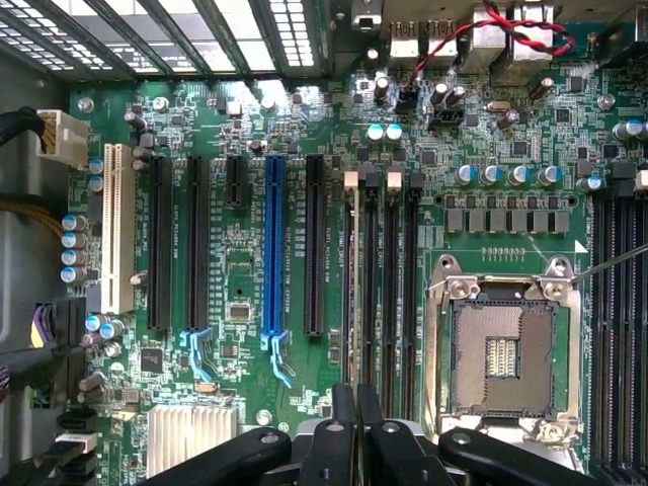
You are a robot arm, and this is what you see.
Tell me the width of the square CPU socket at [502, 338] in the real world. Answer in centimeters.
4.9 centimeters.

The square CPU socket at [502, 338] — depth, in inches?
7.9 inches.

